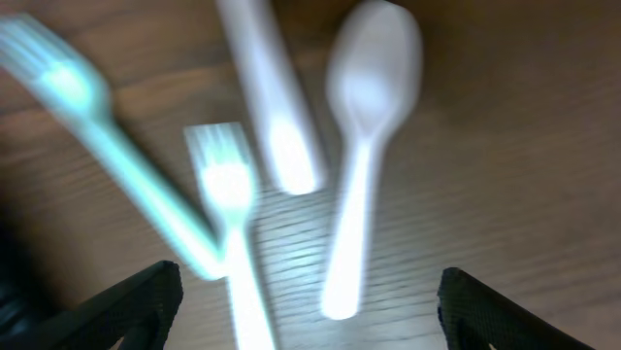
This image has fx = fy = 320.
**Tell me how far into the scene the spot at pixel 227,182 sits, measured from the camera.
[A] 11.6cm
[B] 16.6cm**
[B] 16.6cm

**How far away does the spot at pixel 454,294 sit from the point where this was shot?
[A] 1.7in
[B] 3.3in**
[B] 3.3in

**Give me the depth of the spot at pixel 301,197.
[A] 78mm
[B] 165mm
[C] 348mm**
[B] 165mm

